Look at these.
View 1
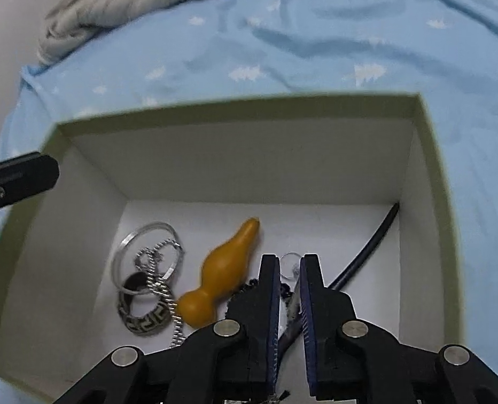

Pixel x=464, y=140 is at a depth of 0.223 m.
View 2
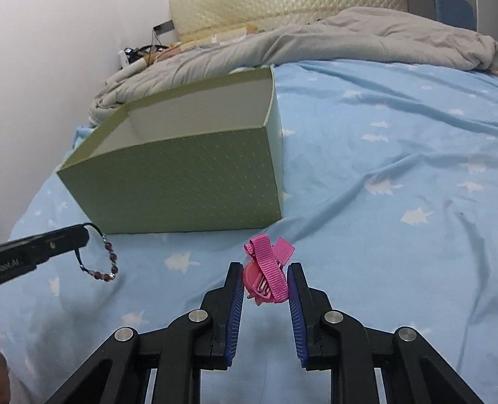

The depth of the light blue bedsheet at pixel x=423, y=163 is 0.248 m.
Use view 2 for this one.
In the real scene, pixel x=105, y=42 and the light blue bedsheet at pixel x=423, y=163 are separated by 1.977 m, point to point.
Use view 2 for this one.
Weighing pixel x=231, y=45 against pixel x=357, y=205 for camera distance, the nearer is pixel x=357, y=205.
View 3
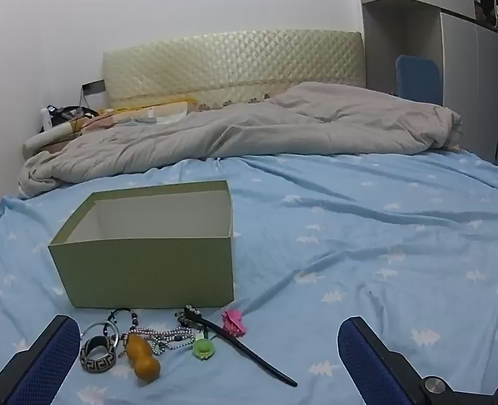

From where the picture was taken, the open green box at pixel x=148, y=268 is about 0.362 m away.
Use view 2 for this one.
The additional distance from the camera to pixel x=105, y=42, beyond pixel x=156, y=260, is 1.038 m.
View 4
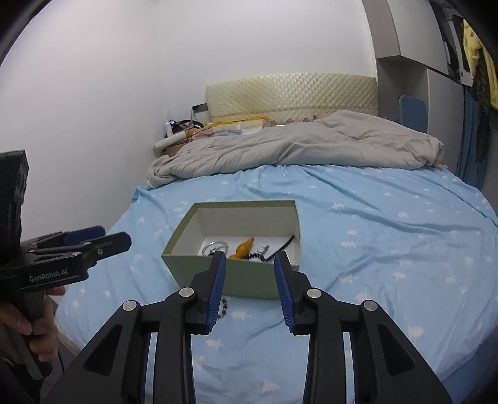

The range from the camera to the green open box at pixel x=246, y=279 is 0.308 m.
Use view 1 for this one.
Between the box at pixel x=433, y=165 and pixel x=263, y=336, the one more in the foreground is pixel x=263, y=336.
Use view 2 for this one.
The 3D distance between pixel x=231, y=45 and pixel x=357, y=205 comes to 0.726 m.
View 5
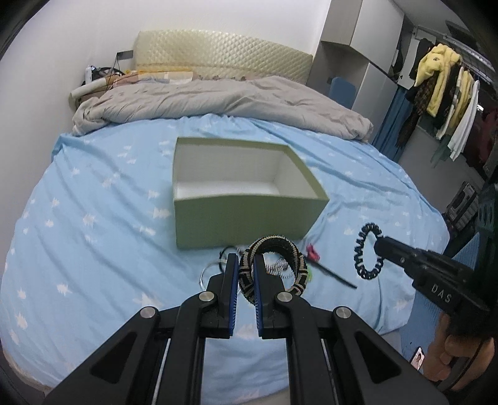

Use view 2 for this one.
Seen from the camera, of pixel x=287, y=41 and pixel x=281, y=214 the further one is pixel x=287, y=41.
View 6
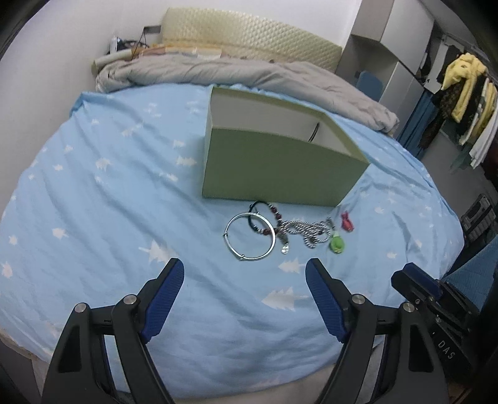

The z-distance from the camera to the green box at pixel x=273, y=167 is 0.242 m.
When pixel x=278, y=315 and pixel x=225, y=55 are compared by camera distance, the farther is pixel x=225, y=55.
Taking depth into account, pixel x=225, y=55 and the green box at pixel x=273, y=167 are 1.436 m apart.
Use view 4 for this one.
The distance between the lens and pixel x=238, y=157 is 0.838 m.
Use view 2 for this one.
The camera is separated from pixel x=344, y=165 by 0.273 m.
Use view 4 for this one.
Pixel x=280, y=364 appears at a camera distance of 0.217 m.
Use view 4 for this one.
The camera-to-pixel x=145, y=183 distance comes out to 1.477 m.
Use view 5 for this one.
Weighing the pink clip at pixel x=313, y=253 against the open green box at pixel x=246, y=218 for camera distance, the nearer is the open green box.
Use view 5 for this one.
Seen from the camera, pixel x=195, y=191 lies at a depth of 0.397 m.
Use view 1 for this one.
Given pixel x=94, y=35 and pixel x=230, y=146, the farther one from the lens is pixel x=94, y=35.
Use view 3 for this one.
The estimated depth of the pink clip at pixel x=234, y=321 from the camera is 0.350 m.
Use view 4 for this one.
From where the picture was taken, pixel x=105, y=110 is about 0.936 m away.
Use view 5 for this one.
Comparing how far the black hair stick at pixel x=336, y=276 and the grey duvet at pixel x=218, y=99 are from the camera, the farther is the grey duvet.
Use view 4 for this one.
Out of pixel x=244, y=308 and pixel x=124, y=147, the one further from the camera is pixel x=124, y=147.
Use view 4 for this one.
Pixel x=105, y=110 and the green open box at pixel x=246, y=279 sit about 1.421 m from each other.
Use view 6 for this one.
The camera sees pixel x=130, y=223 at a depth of 0.210 m.
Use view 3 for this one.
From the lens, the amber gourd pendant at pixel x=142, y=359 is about 0.275 m away.
